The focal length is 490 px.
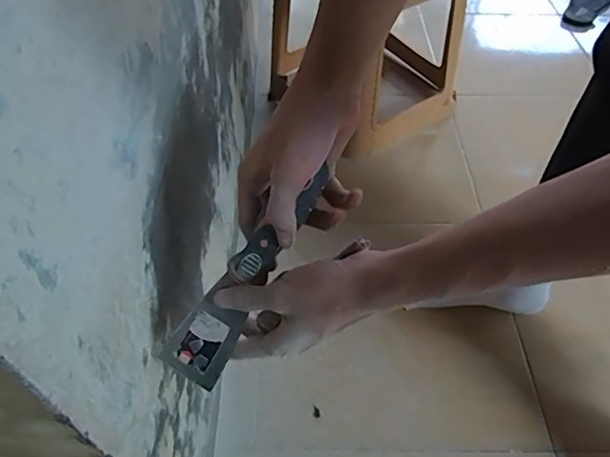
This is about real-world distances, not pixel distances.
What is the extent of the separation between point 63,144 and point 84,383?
0.432 ft

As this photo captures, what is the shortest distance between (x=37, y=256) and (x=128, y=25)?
7.61 inches

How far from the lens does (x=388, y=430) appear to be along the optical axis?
66.9 centimetres

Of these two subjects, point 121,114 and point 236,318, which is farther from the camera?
point 236,318

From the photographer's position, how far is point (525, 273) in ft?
0.899

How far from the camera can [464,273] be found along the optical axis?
0.291 m

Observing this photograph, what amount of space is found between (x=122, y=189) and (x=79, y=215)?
0.069m

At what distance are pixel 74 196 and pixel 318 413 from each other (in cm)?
52.8

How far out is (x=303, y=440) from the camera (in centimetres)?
66.5

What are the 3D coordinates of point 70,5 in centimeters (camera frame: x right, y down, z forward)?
(-12.1, -11.6, 25.5)

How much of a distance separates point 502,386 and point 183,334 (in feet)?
1.745

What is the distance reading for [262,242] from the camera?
1.184 ft

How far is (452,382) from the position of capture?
0.719m

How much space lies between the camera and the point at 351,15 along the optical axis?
313 millimetres

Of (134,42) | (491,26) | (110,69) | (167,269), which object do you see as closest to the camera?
(110,69)

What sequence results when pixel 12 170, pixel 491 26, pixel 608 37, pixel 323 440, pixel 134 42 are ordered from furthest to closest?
pixel 491 26, pixel 323 440, pixel 608 37, pixel 134 42, pixel 12 170

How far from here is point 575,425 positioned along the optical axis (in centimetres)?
69.1

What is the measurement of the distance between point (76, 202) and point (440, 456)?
0.580 meters

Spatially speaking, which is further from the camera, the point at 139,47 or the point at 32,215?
the point at 139,47

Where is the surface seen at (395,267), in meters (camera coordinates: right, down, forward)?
(0.058, 0.025, 0.316)

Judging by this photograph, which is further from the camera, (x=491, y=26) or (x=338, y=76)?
(x=491, y=26)

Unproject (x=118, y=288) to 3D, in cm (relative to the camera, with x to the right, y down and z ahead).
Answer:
(-12.3, 4.0, 32.4)

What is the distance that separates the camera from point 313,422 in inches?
26.76
